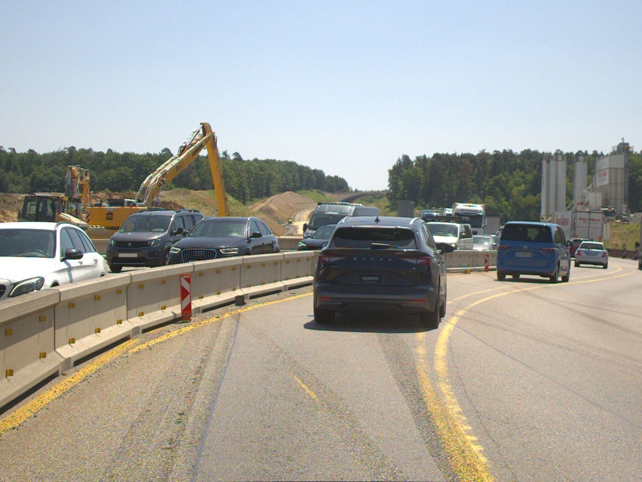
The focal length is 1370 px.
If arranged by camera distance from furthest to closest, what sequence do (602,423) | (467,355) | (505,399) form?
(467,355) > (505,399) > (602,423)

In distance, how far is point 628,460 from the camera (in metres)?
9.09

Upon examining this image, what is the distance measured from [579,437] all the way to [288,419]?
2.18 metres

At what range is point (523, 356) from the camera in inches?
640

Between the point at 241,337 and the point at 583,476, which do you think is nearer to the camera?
the point at 583,476

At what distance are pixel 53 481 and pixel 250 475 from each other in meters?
1.13

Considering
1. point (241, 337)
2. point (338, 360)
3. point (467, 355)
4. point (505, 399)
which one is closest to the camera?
point (505, 399)

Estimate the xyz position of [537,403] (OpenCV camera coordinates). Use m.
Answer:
(1.86, 1.39, 11.79)

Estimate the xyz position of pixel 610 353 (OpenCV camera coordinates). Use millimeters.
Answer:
(3637, 1403, 17288)

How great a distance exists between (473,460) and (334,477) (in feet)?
3.76

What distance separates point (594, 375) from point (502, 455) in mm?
5626

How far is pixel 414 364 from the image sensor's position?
588 inches

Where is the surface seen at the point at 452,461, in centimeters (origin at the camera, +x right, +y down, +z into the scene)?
(85, 141, 886)

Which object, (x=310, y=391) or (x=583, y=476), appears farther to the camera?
(x=310, y=391)

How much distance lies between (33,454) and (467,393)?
4.72 metres

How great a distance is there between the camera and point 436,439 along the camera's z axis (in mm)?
9666

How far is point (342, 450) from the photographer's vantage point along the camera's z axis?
9.02 m

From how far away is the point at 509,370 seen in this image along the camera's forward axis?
14518 mm

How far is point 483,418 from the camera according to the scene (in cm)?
1076

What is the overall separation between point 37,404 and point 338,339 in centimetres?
707

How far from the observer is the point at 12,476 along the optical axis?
317 inches

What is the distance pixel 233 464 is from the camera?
28.0 ft

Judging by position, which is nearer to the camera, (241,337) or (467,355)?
(467,355)
